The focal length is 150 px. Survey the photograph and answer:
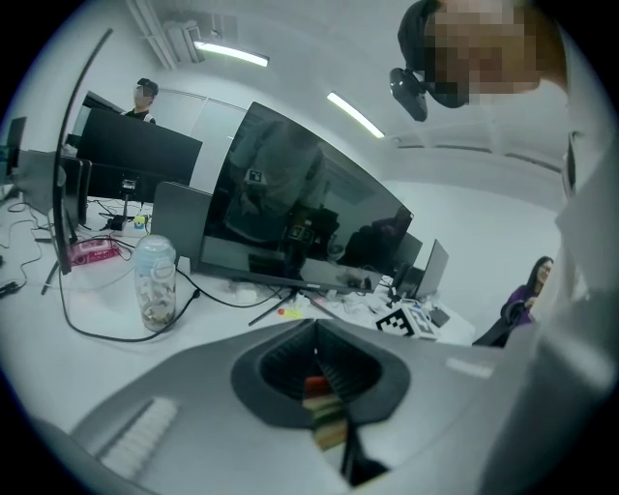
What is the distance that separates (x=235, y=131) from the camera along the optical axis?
1932mm

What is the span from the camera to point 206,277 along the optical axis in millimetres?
402

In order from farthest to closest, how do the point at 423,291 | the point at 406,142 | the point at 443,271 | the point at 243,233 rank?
the point at 406,142 > the point at 443,271 > the point at 423,291 > the point at 243,233

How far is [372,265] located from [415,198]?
306.4 cm

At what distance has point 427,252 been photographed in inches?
87.61

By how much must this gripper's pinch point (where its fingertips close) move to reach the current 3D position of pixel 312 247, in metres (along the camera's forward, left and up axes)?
(0.267, 0.006, 0.052)

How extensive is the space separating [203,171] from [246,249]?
2728 millimetres

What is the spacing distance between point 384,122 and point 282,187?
373.8 cm

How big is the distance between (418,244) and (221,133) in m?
3.207

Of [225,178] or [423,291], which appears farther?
[423,291]

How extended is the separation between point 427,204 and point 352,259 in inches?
119.13

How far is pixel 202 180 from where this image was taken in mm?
2034

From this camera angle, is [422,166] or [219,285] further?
[422,166]

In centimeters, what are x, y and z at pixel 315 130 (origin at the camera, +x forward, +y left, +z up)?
(242.1, -7.0, 232.4)

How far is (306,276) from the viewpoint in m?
0.406

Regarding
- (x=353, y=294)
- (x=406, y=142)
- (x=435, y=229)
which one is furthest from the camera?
(x=406, y=142)

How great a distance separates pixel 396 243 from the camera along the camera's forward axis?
1.712 ft

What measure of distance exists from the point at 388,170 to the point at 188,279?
428.8cm

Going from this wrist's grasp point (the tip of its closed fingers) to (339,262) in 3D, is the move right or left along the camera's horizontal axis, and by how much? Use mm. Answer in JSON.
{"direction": "right", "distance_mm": 76}

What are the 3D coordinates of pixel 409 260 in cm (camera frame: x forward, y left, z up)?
(112.1, -83.9, -11.2)

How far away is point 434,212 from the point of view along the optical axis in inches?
88.61

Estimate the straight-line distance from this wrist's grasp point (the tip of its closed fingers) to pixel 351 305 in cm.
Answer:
57.3

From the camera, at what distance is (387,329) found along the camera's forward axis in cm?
19.7

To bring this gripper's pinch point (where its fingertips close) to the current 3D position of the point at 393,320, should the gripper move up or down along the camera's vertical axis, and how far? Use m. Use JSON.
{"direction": "down", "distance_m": 0.062}

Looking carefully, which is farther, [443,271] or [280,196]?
[443,271]

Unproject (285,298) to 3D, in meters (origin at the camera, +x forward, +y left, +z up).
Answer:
(0.462, 0.087, -0.168)

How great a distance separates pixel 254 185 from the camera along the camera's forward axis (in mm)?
265
